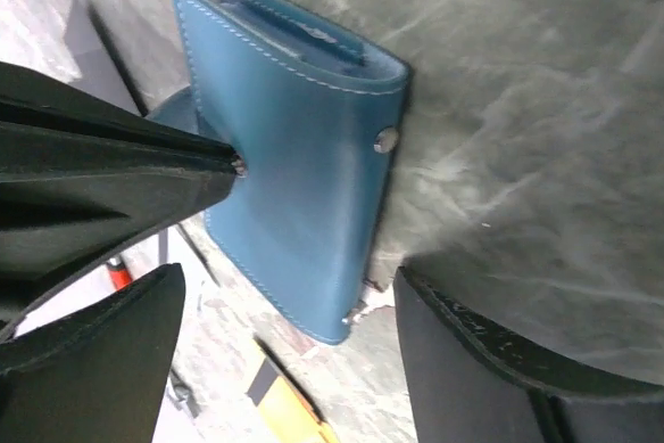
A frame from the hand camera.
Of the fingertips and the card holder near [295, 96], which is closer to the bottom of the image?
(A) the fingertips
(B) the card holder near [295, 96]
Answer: A
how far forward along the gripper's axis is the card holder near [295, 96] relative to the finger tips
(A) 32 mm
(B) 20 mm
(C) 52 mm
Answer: B
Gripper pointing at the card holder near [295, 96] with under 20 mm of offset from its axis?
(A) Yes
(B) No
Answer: B
